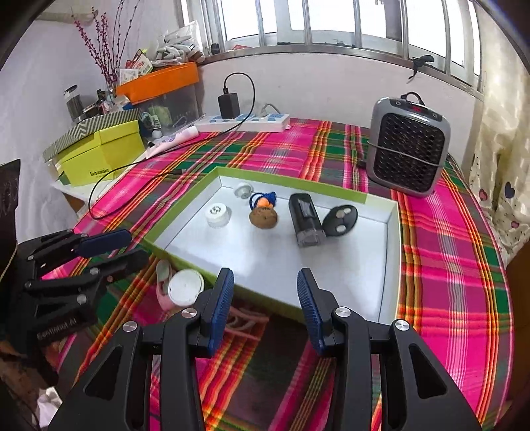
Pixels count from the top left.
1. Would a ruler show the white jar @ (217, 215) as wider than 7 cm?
no
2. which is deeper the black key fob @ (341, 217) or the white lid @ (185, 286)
the black key fob
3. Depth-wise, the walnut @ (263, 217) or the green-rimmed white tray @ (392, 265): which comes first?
the green-rimmed white tray
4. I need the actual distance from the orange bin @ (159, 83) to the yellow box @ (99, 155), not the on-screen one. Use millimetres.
262 mm
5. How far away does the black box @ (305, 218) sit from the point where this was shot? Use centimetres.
20.6 cm
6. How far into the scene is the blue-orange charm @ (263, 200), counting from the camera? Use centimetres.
23.7 cm
